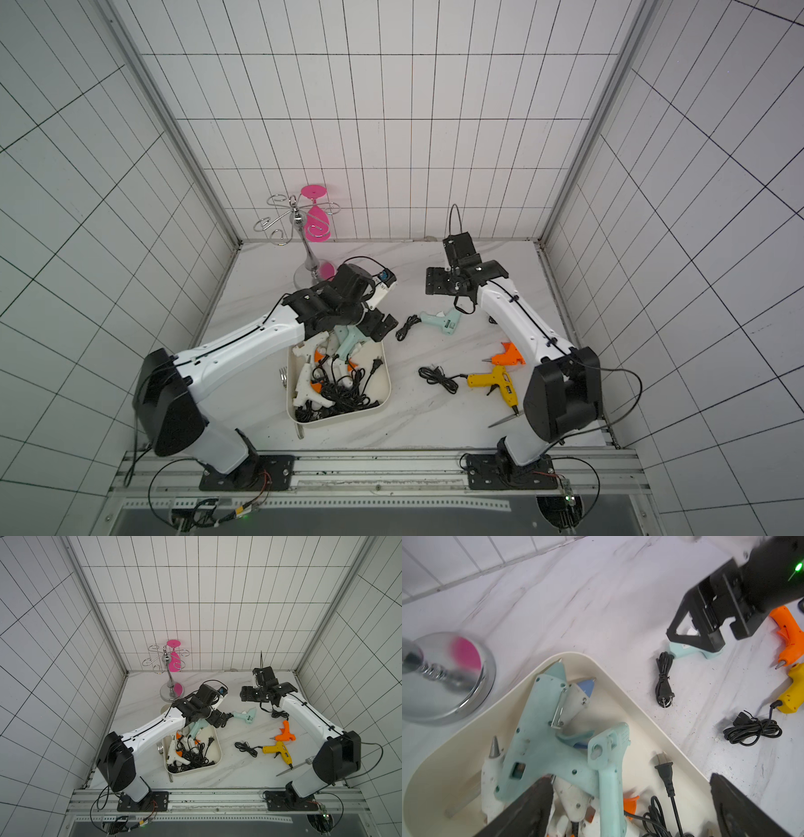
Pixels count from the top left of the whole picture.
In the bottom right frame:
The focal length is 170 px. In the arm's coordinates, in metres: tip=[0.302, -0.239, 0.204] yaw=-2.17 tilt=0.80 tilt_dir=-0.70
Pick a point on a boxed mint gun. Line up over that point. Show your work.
Boxed mint gun: pixel (539, 744)
Where the gripper would land: (617, 764)
Error right in the image ≈ -0.089 m
Error up in the image ≈ 0.020 m
Image right, in the arm's axes = (cos(yaw), sin(yaw)) = (cos(-2.17), sin(-2.17)) = (-0.564, -0.826)
Image up, in the arm's axes = (-sin(yaw), cos(yaw)) = (0.826, -0.564)
Move = error right * image right + error up * image up = -0.089 * (-0.564, -0.826) + 0.020 * (0.826, -0.564) = (0.067, 0.062) m
New position = tip + move = (0.302, -0.239) + (0.067, 0.062) = (0.369, -0.177) m
Distance to move = sqrt(0.067^2 + 0.062^2) = 0.091 m
Lined up already (within 0.02 m)? 0.091 >= 0.02, so no
